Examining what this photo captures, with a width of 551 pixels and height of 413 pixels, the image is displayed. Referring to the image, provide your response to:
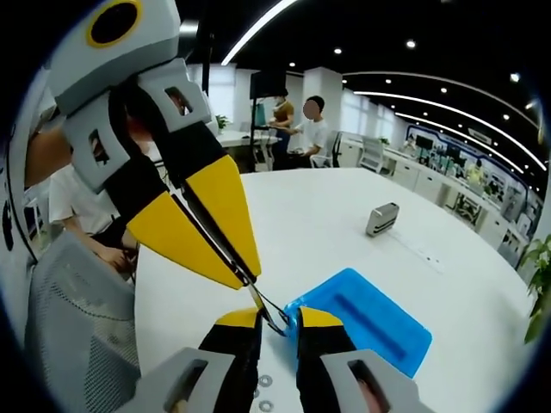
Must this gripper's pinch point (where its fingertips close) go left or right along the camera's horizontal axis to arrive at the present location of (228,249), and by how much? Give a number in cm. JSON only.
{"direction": "left", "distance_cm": 2.4}

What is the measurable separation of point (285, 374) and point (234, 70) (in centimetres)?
470.1

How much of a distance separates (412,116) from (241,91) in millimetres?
5207

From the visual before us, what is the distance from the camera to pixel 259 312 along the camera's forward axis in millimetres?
90

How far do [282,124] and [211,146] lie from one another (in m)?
2.399

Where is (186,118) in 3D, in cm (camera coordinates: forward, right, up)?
(6.1, -3.9, 4.3)

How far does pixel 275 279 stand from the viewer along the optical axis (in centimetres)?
28.5

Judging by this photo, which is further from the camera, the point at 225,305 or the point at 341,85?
the point at 341,85

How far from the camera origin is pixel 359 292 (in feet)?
0.736

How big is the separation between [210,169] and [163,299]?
0.260 metres

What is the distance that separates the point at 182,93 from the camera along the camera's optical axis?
62 mm

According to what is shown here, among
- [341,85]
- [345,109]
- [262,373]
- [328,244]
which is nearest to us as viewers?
[262,373]

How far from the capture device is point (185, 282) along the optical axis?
25.5 centimetres

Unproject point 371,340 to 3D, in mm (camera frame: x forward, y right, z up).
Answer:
(184, 128, -168)

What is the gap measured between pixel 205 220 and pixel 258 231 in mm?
331

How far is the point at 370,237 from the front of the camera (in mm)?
404

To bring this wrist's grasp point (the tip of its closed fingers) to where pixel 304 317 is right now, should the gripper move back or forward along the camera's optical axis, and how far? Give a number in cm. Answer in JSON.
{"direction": "back", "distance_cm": 4.2}

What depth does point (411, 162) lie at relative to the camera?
204.5 centimetres

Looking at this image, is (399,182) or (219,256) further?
(399,182)

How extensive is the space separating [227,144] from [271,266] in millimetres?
1945

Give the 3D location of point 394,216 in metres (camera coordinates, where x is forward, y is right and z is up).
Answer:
(0.411, 0.307, 0.005)

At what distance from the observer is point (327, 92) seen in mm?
3115

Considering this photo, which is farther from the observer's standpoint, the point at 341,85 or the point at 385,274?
the point at 341,85

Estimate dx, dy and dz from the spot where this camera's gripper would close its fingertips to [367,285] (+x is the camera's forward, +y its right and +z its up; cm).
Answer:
(8.9, 11.7, -2.9)

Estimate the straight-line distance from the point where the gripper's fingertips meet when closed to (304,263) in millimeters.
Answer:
200

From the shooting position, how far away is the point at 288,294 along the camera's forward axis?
25.9 centimetres

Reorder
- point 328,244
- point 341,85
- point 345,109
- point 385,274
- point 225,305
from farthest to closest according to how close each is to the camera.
point 345,109 → point 341,85 → point 328,244 → point 385,274 → point 225,305
